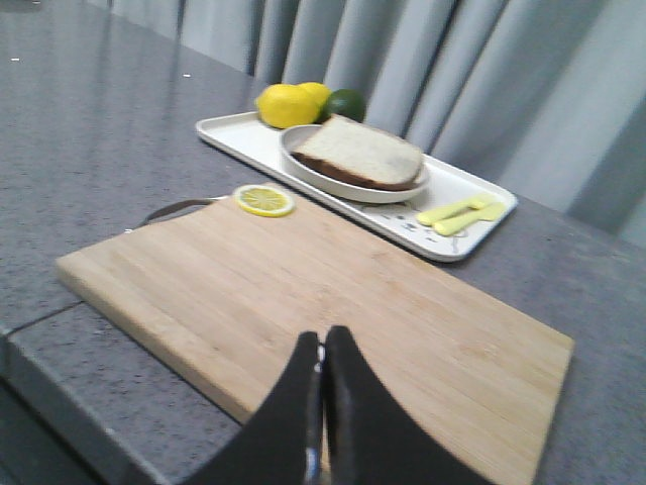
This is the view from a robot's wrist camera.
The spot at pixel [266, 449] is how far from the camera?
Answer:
Roughly 6.9 centimetres.
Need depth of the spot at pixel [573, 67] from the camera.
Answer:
It's roughly 68.6 centimetres from the lens.
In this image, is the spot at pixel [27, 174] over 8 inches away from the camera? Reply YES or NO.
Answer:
YES.
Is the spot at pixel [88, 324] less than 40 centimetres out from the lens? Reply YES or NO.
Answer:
YES.
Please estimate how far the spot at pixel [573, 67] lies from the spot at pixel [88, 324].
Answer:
~67.7 centimetres
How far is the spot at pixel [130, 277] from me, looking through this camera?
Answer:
Maybe 34.4 centimetres.
